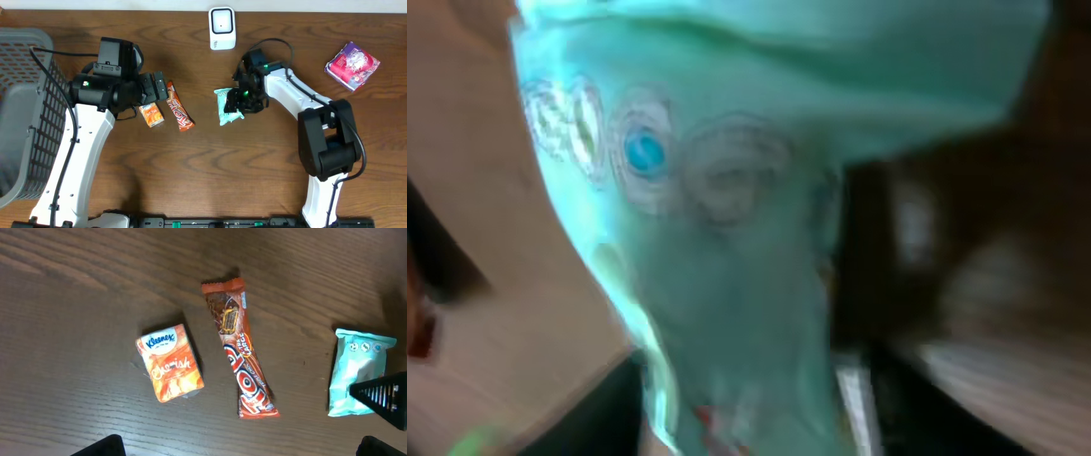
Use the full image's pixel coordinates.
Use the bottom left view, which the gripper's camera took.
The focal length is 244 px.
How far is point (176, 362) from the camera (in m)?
0.259
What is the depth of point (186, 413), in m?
0.299
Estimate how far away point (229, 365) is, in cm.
31.0
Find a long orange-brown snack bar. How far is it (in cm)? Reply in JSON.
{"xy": [242, 351], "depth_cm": 28.8}
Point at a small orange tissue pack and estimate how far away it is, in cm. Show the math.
Location: (170, 363)
Edges: (158, 330), (181, 395)
Size in the image = √((181 − 158)² + (395 − 330)²) = 69 px
True size ≈ 7.3 cm
Distance from the camera = focal length × true size / size in the image = 244 × 7.3 / 69 = 25.8 cm
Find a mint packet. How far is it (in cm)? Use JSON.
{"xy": [356, 374], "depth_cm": 33.6}
